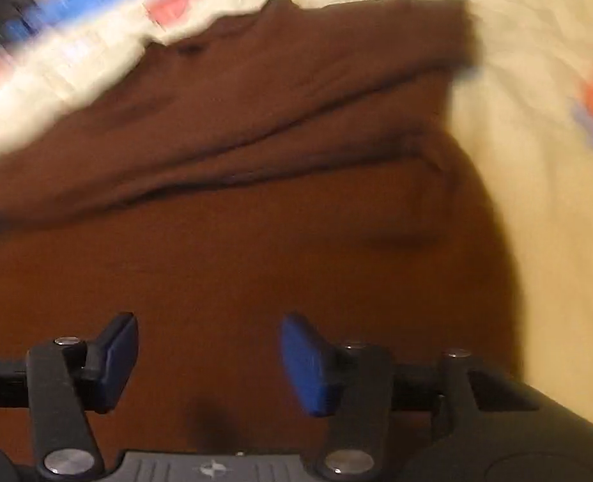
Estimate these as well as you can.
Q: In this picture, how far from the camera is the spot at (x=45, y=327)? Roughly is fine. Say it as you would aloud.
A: Two hundred thirty-two millimetres.
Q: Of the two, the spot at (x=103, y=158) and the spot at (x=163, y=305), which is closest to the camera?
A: The spot at (x=163, y=305).
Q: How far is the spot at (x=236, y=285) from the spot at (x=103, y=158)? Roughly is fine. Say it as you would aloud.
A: One hundred eighty-three millimetres.
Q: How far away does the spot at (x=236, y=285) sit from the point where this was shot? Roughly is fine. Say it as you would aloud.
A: Two hundred eight millimetres.
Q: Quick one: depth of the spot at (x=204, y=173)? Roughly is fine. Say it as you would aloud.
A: Two hundred sixty-seven millimetres.
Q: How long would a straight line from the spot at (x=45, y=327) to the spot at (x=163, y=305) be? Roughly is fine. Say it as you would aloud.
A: Seventy-eight millimetres.
